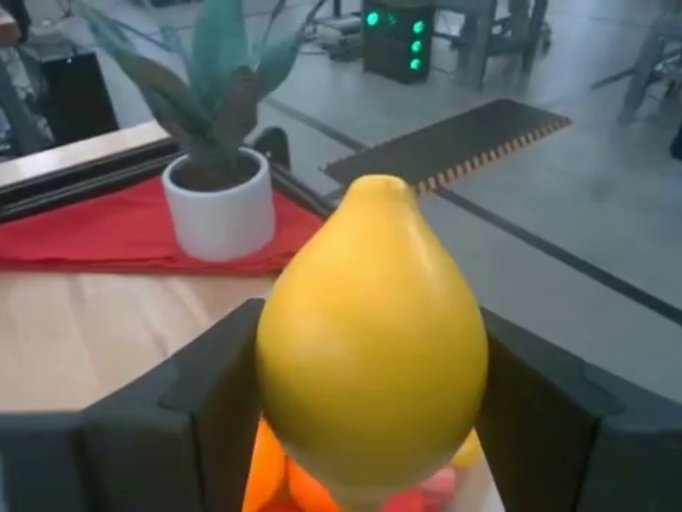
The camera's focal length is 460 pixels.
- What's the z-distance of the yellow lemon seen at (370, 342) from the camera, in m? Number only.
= 0.074
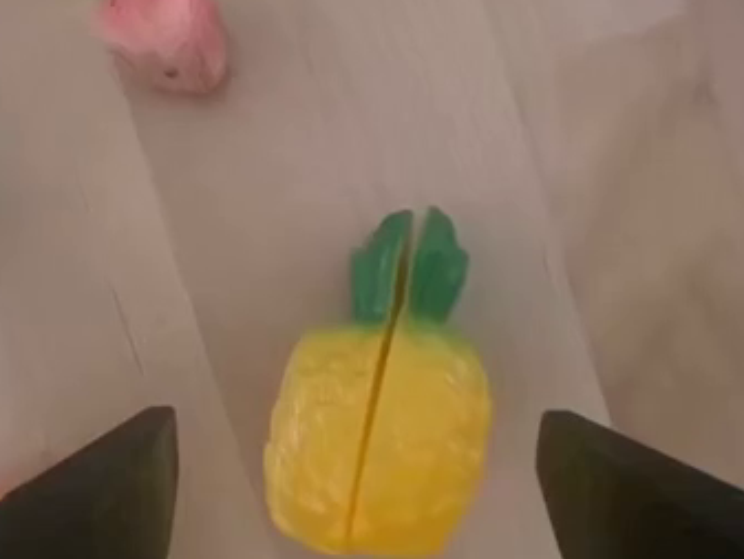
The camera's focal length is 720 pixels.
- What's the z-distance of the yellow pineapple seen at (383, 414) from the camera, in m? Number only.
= 0.143
